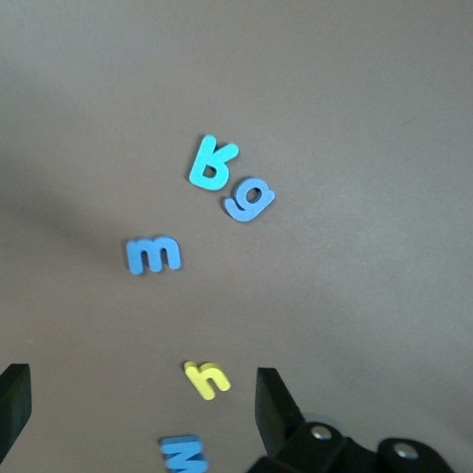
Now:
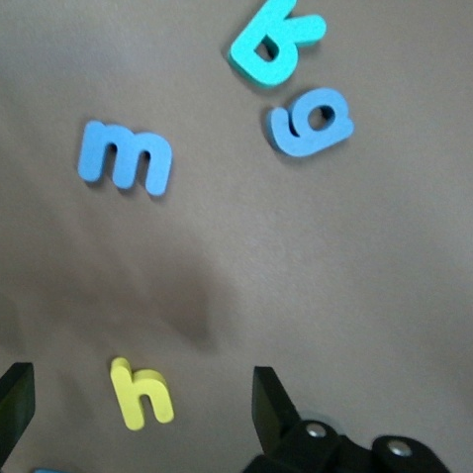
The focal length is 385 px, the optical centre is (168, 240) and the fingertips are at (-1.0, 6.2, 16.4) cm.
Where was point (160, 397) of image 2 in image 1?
[219, 377]
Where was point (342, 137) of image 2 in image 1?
[270, 200]
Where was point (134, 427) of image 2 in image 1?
[209, 398]
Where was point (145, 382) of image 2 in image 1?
[207, 371]
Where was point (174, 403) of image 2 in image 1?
[228, 377]
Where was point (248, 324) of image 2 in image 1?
[256, 318]
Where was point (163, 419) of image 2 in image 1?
[224, 388]
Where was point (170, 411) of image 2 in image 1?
[227, 383]
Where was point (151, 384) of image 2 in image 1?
[211, 371]
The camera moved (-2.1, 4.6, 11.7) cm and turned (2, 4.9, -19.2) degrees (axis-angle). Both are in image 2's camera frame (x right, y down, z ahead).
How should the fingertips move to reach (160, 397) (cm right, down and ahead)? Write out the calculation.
In image 1: (219, 377)
Lens distortion: small
With the camera's turn undone = (219, 377) rotated by (-2, -4.9, 19.2) degrees = (136, 396)
Shift in x = 136 − 160 = -24 px
Pixels from centre = 136 − 168 = -32 px
Depth = (focal length × move right − pixels from centre × move ahead) ÷ shift = (385 × (-2.1) − (-32) × 11.7) ÷ (-24) = (-808.5 − (-374.4)) ÷ (-24) = -434.1 ÷ (-24) = 18.1 cm
Right of the camera = (x − centre x) × depth ÷ focal length = (160 − 168) × 18.1 ÷ 385 = -0.4 cm
Down from the camera = (y − centre y) × depth ÷ focal length = (397 − 240) × 18.1 ÷ 385 = 7.4 cm
From the fingertips = (right, down, depth) − fingertips = (-0.4, 7.4, 18.1) − (-1.0, 6.2, 16.4) = (0.6, 1.2, 1.7) cm
Would the fingertips close on that exact spot? no
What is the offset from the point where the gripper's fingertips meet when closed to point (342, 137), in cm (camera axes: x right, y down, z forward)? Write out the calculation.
In image 1: (270, 200)
Lens distortion: small
With the camera's turn undone = (270, 200) rotated by (-2, -4.9, 19.2) degrees = (241, 244)
Shift in y = 244 − 137 = 107 px
Pixels from centre = 244 − 240 = 4 px
Depth = (focal length × move down − pixels from centre × move ahead) ÷ shift = (385 × 4.6 − 4 × 11.7) ÷ 107 = (1771 − 46.8) ÷ 107 = 1724.2 ÷ 107 = 16.1 cm
Right of the camera ≈ 7.4 cm
Down from the camera ≈ -4.4 cm
From the fingertips = (right, down, depth) − fingertips = (7.4, -4.4, 16.1) − (-1.0, 6.2, 16.4) = (8.4, -10.6, -0.3) cm
Would the fingertips close on that exact spot? no
